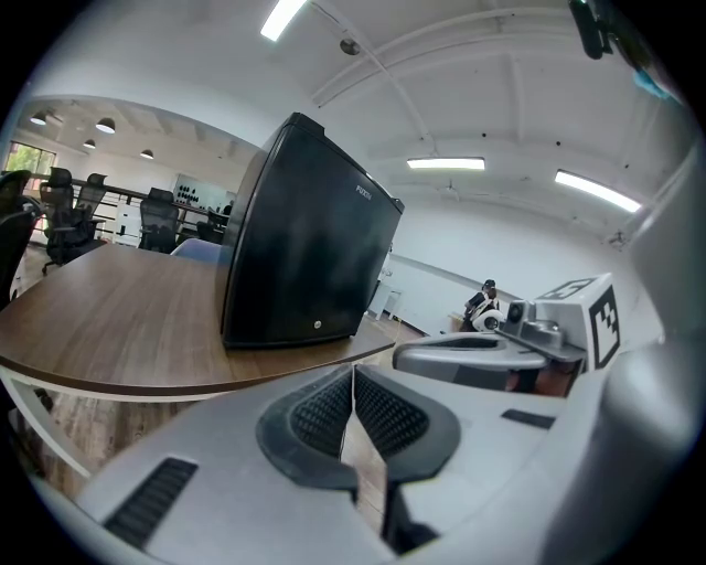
Q: At what distance from the camera does the spot at pixel [271, 203] appear?
A: ~25.6 cm
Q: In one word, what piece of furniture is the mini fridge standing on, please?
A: Table
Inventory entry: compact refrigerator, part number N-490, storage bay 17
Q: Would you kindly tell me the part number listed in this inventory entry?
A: The part number listed is N-490.
Q: depth check: the spot at pixel [355, 149] beyond the black fridge seen at [303, 259]? Reply YES or NO.
A: YES
Q: Tell me the depth offset from the spot at pixel [266, 198] to the spot at pixel [457, 300].
A: ~289.2 cm
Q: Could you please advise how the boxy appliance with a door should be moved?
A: Keep it upright and support it firmly from the base, with its door held shut.
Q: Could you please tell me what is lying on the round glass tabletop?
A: The tabletop is wooden, not glass.
